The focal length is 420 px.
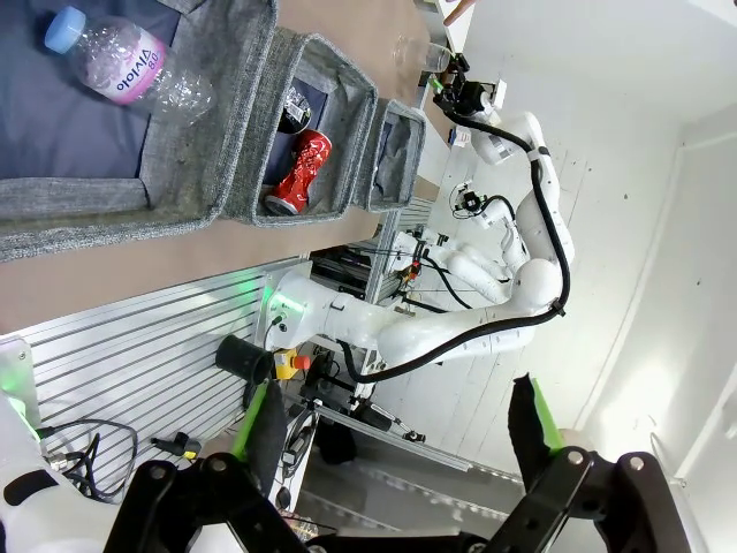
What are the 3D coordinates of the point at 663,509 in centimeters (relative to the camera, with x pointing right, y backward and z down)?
(7.0, -7.2, 5.4)

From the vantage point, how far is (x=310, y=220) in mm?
566

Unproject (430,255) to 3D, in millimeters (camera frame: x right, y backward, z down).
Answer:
(303, -2198, -147)

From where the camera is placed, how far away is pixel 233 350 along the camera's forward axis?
0.857 metres

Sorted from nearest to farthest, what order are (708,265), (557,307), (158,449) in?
(158,449)
(557,307)
(708,265)

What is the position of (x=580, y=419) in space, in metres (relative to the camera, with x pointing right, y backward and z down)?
(1.945, -3.435, 1.280)

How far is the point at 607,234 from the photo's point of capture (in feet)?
10.251

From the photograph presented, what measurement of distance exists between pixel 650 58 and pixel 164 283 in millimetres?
3178

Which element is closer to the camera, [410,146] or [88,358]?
[88,358]

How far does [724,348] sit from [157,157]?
258.8 cm

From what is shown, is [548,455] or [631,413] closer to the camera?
[548,455]

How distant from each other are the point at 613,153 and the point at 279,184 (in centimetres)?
338.7

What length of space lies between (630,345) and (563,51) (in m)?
2.429

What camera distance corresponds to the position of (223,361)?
0.856 meters

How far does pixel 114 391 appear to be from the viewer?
1.856 feet

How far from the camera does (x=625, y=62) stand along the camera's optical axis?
2371mm

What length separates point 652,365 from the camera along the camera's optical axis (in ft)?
8.308

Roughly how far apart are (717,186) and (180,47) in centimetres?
321.8

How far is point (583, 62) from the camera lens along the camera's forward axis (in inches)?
105.19

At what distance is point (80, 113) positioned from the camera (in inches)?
9.76

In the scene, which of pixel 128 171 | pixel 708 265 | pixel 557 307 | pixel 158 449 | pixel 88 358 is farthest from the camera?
pixel 708 265

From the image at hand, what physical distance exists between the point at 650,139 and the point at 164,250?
376.8 cm

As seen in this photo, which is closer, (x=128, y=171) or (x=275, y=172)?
(x=128, y=171)
